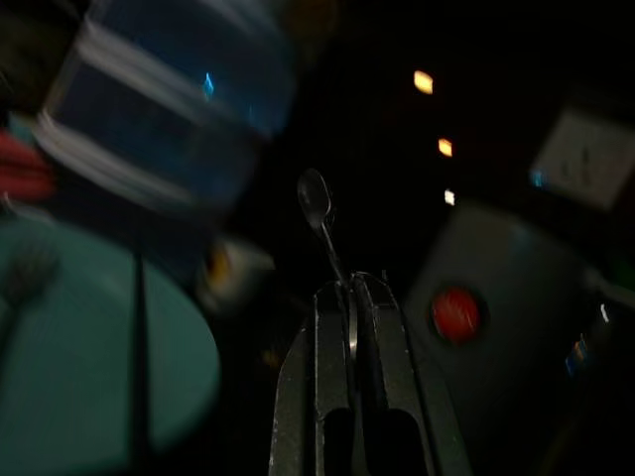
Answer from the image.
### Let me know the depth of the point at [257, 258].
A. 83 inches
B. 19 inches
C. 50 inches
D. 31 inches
B. 19 inches

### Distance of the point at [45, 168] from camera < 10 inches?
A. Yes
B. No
B. No

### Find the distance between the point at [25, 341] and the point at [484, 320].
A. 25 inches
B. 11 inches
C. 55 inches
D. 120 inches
B. 11 inches

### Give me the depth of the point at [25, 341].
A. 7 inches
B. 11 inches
A. 7 inches

